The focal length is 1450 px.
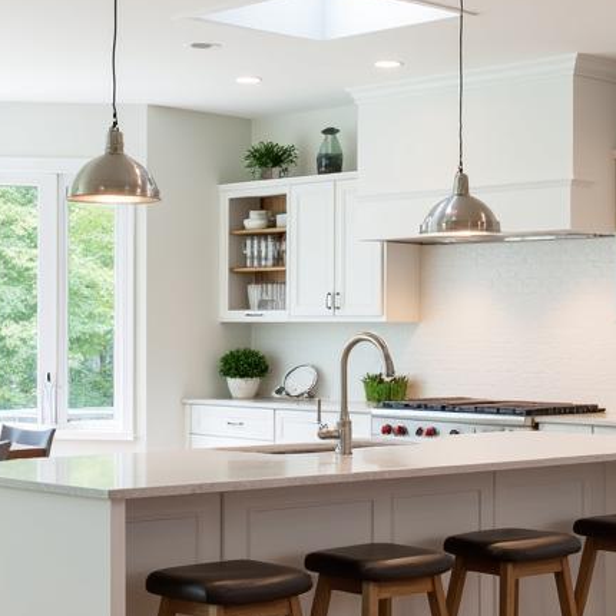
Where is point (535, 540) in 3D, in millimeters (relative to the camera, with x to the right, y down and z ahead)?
(693, 711, 4424)

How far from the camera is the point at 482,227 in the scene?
513cm

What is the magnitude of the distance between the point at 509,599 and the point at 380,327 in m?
4.24

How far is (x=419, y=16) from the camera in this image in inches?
241

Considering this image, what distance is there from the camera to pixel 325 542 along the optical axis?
4.31m

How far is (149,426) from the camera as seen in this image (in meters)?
8.59

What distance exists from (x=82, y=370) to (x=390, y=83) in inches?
103

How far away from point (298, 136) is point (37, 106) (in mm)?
1582

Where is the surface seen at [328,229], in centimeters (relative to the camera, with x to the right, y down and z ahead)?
(12, -45, 831)

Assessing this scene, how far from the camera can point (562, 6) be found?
231 inches

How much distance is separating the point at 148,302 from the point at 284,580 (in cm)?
509

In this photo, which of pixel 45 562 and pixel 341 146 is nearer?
pixel 45 562

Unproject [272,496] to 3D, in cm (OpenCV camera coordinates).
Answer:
(-10, 54, 413)

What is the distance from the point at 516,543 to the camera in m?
4.36

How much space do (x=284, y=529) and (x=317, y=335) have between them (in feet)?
15.2

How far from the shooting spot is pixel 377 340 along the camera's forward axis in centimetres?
465

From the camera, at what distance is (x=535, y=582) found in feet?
16.3

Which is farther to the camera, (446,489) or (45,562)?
(446,489)

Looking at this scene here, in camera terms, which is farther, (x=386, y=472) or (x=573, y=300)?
(x=573, y=300)

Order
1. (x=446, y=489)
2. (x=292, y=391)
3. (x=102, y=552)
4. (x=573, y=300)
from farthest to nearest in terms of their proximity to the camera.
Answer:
(x=292, y=391) → (x=573, y=300) → (x=446, y=489) → (x=102, y=552)

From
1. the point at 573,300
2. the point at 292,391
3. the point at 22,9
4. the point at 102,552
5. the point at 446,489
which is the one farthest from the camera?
the point at 292,391

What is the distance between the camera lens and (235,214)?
351 inches

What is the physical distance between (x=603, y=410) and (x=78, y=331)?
325cm
